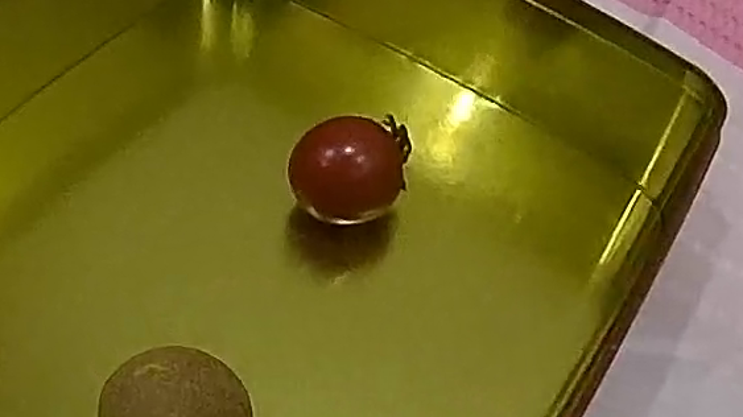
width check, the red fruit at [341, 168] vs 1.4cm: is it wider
Yes
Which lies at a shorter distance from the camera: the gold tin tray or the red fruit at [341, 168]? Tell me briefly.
Closer: the red fruit
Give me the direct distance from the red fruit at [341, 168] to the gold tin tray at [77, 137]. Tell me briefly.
Somewhere around 8.2cm.
